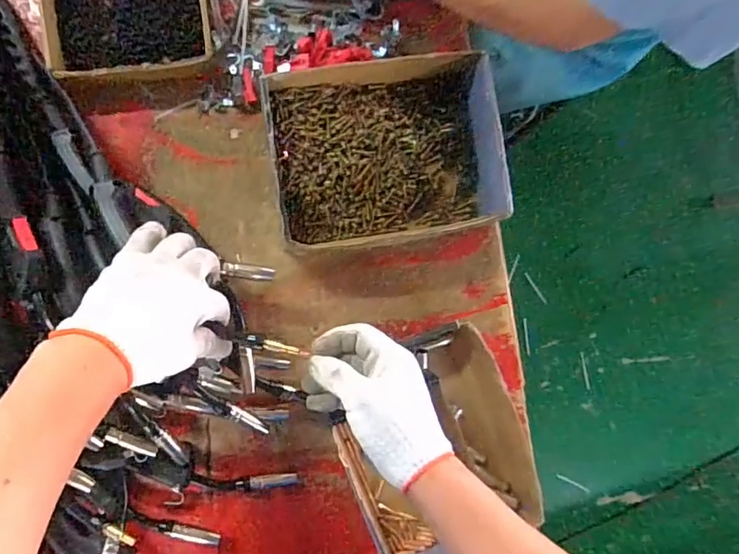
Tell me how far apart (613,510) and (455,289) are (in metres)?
1.229

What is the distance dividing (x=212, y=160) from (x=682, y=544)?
164.0cm

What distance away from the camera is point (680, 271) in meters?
1.590

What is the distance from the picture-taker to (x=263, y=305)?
58.5 centimetres

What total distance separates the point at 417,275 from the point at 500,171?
148mm

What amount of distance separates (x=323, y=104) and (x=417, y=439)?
376 millimetres

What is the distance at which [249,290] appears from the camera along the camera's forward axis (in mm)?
582

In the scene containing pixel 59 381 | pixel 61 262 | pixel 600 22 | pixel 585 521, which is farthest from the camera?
pixel 585 521

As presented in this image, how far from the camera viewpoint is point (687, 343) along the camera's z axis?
1.592 meters

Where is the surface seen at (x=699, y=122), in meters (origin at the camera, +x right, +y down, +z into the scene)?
(0.862, -0.407, 1.496)

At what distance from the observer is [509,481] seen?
0.624 meters

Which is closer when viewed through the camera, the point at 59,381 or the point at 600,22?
the point at 59,381

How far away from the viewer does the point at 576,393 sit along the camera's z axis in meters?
1.512

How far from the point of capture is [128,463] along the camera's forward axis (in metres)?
0.504

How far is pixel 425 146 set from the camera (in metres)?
0.620

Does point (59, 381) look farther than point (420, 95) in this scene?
No

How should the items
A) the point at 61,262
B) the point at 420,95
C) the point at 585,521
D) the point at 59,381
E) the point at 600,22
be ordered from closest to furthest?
the point at 59,381 < the point at 61,262 < the point at 600,22 < the point at 420,95 < the point at 585,521

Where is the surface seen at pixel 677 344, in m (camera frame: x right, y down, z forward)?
(0.871, 0.196, 1.595)

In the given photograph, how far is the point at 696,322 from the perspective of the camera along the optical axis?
62.43 inches

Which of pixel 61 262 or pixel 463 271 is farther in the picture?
pixel 463 271

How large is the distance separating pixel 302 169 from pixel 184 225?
0.145m

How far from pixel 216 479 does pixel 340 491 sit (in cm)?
14.6

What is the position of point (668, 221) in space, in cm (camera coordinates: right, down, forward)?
(83.4, -15.6, 158.0)
